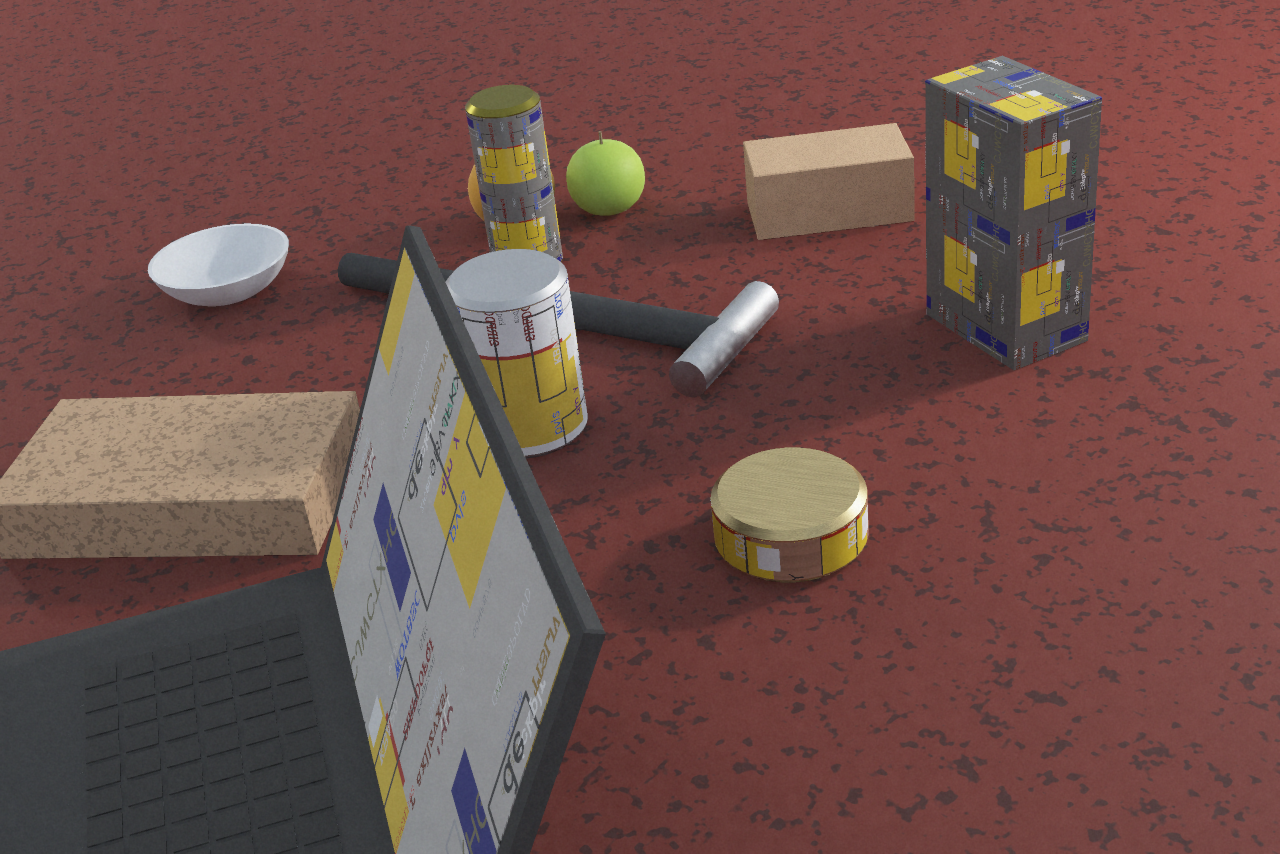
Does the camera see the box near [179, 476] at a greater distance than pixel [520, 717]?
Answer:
yes
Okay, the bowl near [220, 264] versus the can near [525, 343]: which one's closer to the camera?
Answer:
the can
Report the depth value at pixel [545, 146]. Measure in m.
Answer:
1.143 meters
